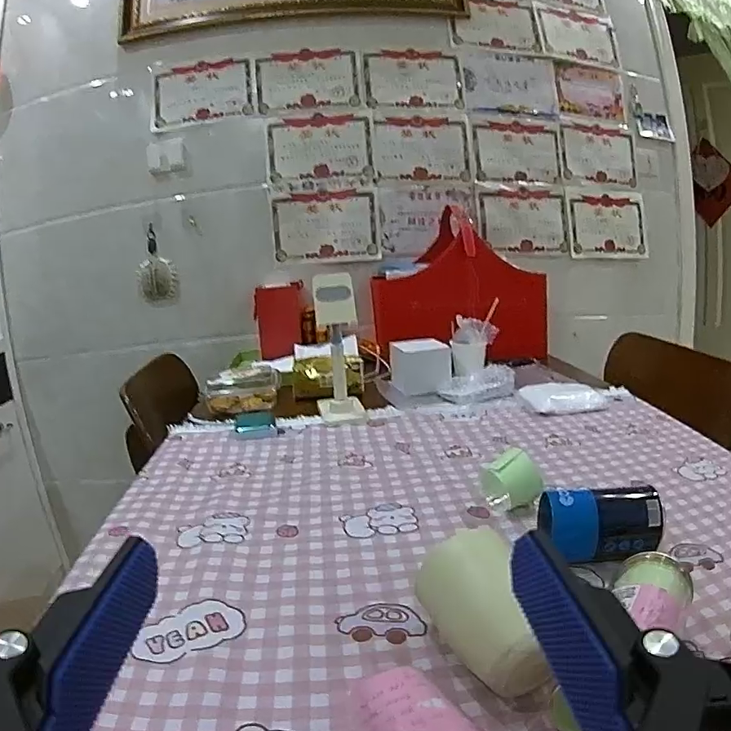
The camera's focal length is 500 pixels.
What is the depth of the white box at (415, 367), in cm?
94.9
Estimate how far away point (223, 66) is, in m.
1.096
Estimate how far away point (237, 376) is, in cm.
93.4
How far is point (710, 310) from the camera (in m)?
1.869
